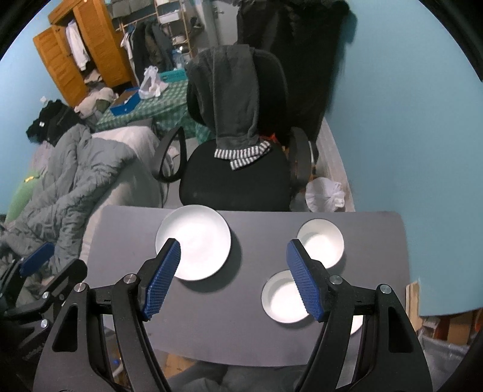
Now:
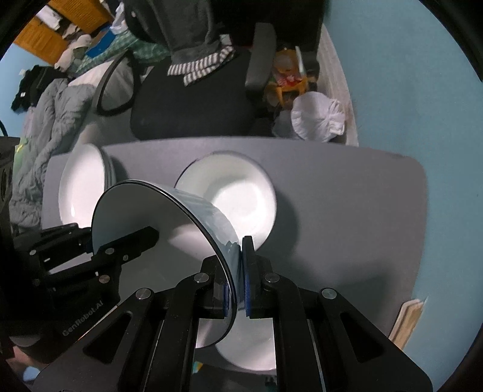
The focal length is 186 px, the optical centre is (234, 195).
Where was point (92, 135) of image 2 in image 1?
[124, 195]
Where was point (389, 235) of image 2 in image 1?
[388, 251]
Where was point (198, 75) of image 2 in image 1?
[243, 163]
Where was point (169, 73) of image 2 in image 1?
[216, 156]
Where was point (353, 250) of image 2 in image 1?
[372, 261]
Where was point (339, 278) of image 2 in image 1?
[369, 277]
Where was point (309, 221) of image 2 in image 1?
[350, 251]
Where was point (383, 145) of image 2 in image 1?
[374, 208]
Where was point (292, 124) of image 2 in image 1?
[306, 202]
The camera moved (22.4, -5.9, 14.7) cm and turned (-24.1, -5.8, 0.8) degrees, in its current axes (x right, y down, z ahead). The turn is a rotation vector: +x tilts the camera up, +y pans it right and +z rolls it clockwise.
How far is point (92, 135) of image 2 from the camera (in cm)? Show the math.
Same point in image 1: (124, 195)
Lens distortion: too large to triangulate
Depth by eye ≈ 72.0 cm
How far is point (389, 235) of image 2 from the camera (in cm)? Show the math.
Same point in image 1: (388, 251)
Lens distortion: too large to triangulate
Depth by eye ≈ 18.4 cm
